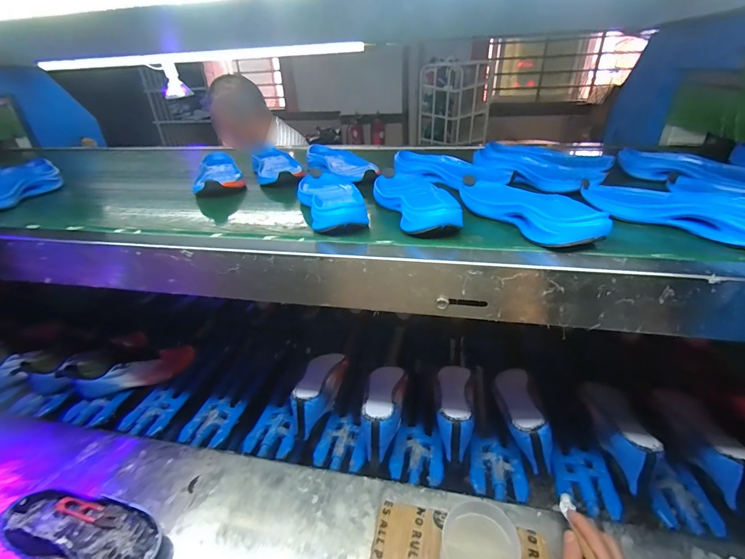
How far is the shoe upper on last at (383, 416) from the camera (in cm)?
69.7
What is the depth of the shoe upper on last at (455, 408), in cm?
69.0
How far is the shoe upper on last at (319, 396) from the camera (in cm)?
74.8
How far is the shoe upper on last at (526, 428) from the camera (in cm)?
67.8
